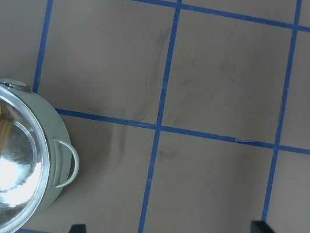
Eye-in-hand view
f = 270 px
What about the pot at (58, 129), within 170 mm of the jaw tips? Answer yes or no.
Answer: no
